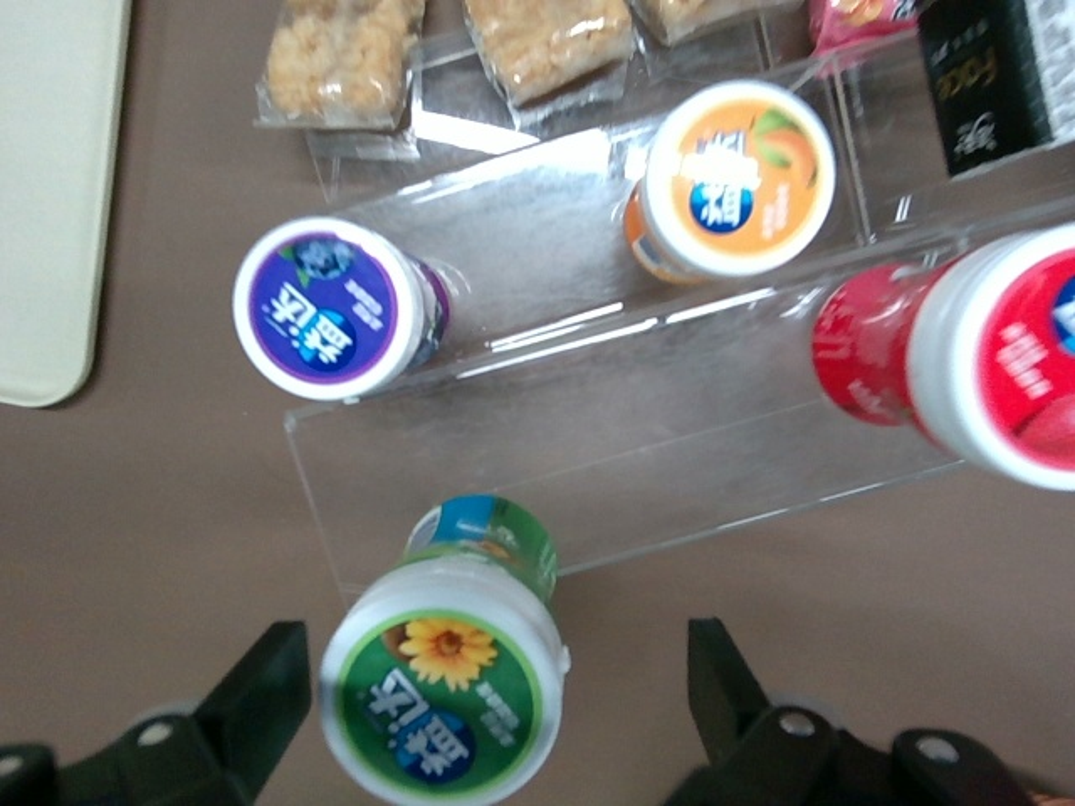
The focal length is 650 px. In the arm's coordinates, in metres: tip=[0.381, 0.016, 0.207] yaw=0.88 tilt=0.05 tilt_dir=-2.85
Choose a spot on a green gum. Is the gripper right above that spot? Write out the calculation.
Green gum: at (445, 682)
Where the gripper would land: (504, 626)
Error right in the image ≈ -0.010 m
Error up in the image ≈ -0.005 m
Image right, in the arm's axes = (cos(yaw), sin(yaw)) = (cos(0.88), sin(0.88)) = (0.637, 0.771)
Image up, in the arm's axes = (-sin(yaw), cos(yaw)) = (-0.771, 0.637)
Move = error right × image right + error up × image up = -0.010 × (0.637, 0.771) + (-0.005) × (-0.771, 0.637) = (-0.003, -0.011) m
Target = tip + move = (0.381, 0.016) + (-0.003, -0.011) = (0.378, 0.005) m
Length of the move = √((-0.003)² + (-0.011)²) = 0.011 m
Lined up (within 0.02 m)? 0.011 < 0.02, so yes
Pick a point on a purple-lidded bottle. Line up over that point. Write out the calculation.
Purple-lidded bottle: at (325, 309)
Where the gripper would land: (504, 626)
Error right in the image ≈ -0.056 m
Error up in the image ≈ 0.078 m
Image right, in the arm's axes = (cos(yaw), sin(yaw)) = (cos(0.88), sin(0.88)) = (0.637, 0.771)
Image up, in the arm's axes = (-sin(yaw), cos(yaw)) = (-0.771, 0.637)
Move = error right × image right + error up × image up = -0.056 × (0.637, 0.771) + 0.078 × (-0.771, 0.637) = (-0.096, 0.007) m
Target = tip + move = (0.381, 0.016) + (-0.096, 0.007) = (0.285, 0.023) m
Length of the move = √((-0.096)² + 0.007²) = 0.096 m
Lined up before the move (within 0.02 m)? 0.096 ≥ 0.02, so no
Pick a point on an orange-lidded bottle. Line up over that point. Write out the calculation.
Orange-lidded bottle: at (736, 180)
Where the gripper would land: (504, 626)
Error right in the image ≈ 0.065 m
Error up in the image ≈ 0.112 m
Image right, in the arm's axes = (cos(yaw), sin(yaw)) = (cos(0.88), sin(0.88)) = (0.637, 0.771)
Image up, in the arm's axes = (-sin(yaw), cos(yaw)) = (-0.771, 0.637)
Move = error right × image right + error up × image up = 0.065 × (0.637, 0.771) + 0.112 × (-0.771, 0.637) = (-0.045, 0.121) m
Target = tip + move = (0.381, 0.016) + (-0.045, 0.121) = (0.336, 0.137) m
Length of the move = √((-0.045)² + 0.121²) = 0.129 m
Lined up before the move (within 0.02 m)? 0.129 ≥ 0.02, so no
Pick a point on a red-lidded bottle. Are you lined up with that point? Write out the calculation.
Red-lidded bottle: at (990, 353)
Where the gripper would land: (504, 626)
Error right in the image ≈ 0.102 m
Error up in the image ≈ 0.063 m
Image right, in the arm's axes = (cos(yaw), sin(yaw)) = (cos(0.88), sin(0.88)) = (0.637, 0.771)
Image up, in the arm's axes = (-sin(yaw), cos(yaw)) = (-0.771, 0.637)
Move = error right × image right + error up × image up = 0.102 × (0.637, 0.771) + 0.063 × (-0.771, 0.637) = (0.016, 0.119) m
Target = tip + move = (0.381, 0.016) + (0.016, 0.119) = (0.397, 0.135) m
Length of the move = √(0.016² + 0.119²) = 0.120 m
Lined up (within 0.02 m)? 0.120 ≥ 0.02, so no
